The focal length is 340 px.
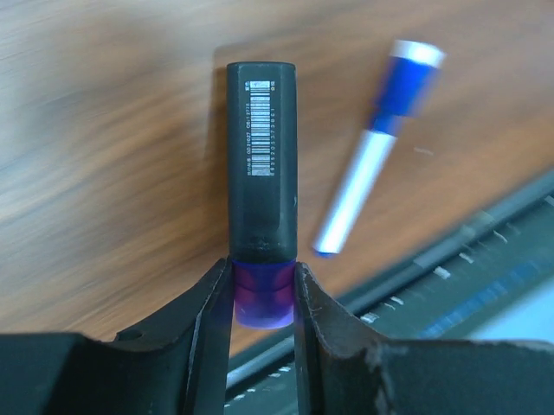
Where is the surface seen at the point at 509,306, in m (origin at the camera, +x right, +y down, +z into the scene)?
(0.220, 0.093, 0.324)

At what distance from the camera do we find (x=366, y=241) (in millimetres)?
203

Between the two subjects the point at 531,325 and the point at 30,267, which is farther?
the point at 531,325

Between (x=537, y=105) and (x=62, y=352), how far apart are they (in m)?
0.26

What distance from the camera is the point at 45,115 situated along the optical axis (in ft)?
0.36

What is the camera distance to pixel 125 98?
118 mm

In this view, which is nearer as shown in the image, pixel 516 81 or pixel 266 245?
pixel 266 245

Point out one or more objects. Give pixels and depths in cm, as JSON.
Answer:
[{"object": "stiff black barrel", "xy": [261, 165], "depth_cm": 12.1}]

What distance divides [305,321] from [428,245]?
175mm

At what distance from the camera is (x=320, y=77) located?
0.14 m

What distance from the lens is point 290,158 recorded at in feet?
0.40

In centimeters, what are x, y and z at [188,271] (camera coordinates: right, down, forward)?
(-4.5, 2.9, 16.2)

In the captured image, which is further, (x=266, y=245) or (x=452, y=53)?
(x=452, y=53)

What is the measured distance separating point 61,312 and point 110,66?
10.7 centimetres

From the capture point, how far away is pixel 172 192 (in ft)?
0.46

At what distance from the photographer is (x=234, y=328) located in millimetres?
193

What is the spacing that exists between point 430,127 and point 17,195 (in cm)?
18.9

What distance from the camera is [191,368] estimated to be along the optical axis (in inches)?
2.62
